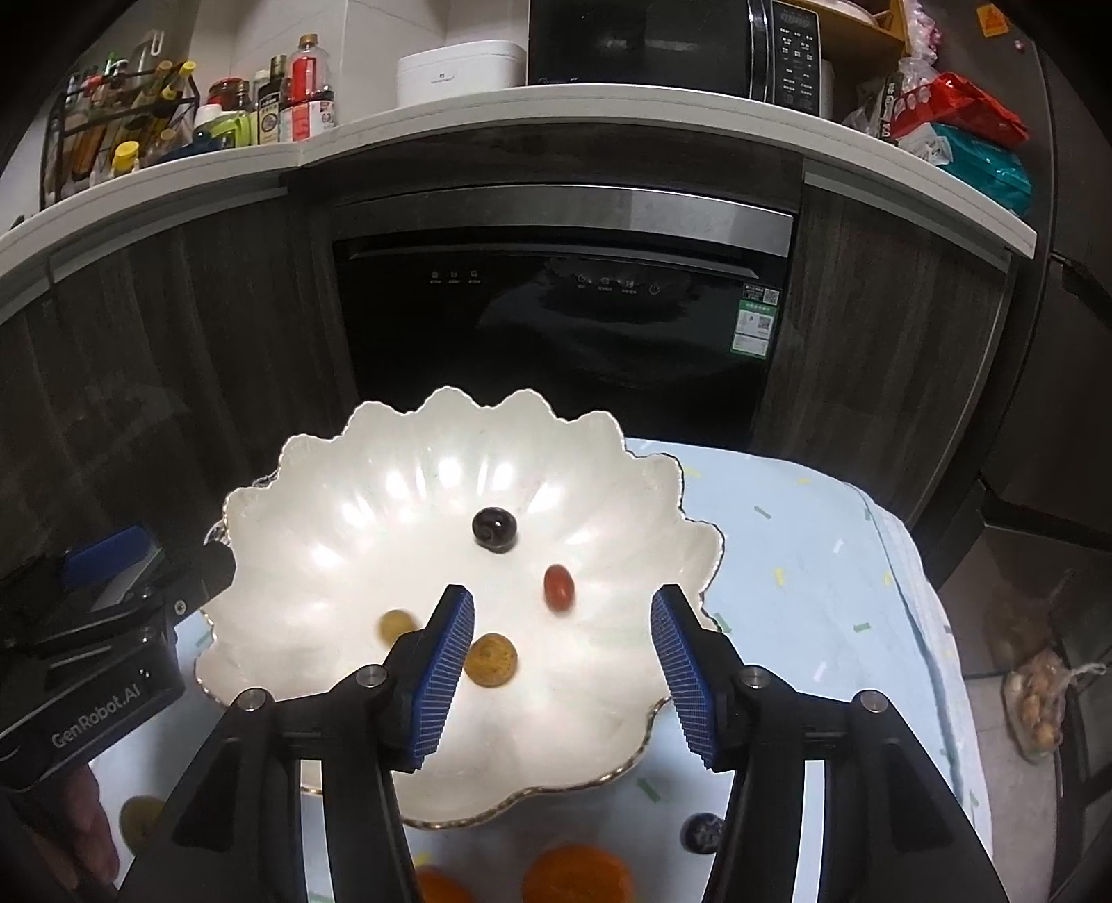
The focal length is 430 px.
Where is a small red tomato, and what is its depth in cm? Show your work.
Position in the image: (559, 587)
Edges: (558, 564), (560, 614)
Apparent size = √((560 − 558)² + (614 − 564)²) = 50 px
True size ≈ 2.9 cm
Depth = focal length × true size / apparent size = 430 × 2.9 / 50 = 24.9 cm
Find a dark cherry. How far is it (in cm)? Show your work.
Position in the image: (493, 529)
Edges: (494, 507), (494, 552)
Apparent size = 552 − 507 = 45 px
True size ≈ 2.9 cm
Depth = focal length × true size / apparent size = 430 × 2.9 / 45 = 27.7 cm
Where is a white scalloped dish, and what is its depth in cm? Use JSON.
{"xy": [333, 555], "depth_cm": 25.5}
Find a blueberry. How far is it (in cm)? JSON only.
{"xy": [701, 833], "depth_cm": 13.2}
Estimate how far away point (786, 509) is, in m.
0.308
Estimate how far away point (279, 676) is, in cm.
16.8
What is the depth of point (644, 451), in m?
0.368
